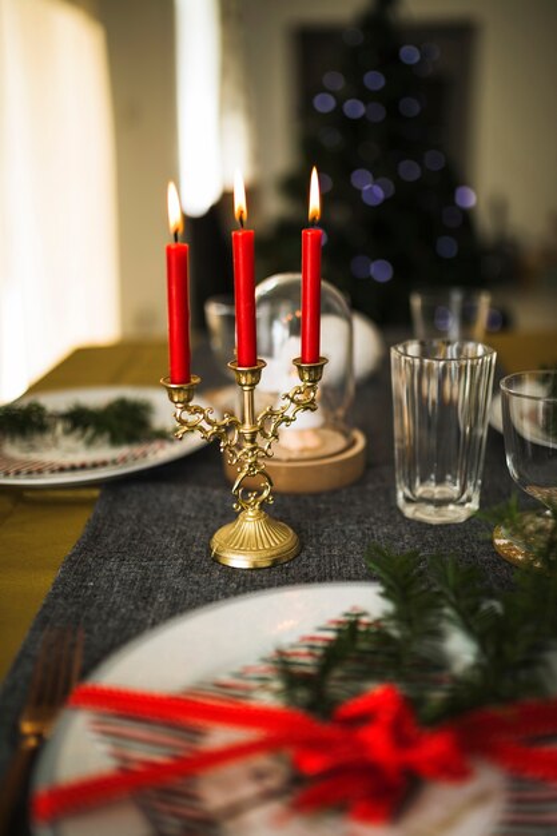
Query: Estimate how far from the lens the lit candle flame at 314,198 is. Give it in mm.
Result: ~819 mm
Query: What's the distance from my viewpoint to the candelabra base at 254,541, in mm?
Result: ~849 mm
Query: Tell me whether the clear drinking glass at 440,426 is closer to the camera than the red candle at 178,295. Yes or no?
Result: no
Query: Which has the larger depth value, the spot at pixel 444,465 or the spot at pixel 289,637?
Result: the spot at pixel 444,465
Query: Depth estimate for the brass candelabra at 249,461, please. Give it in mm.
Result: ~841 mm
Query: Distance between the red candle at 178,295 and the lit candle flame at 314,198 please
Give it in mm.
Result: ~118 mm
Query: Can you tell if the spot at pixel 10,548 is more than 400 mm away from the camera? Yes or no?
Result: yes
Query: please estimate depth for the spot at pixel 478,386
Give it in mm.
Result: ~895 mm
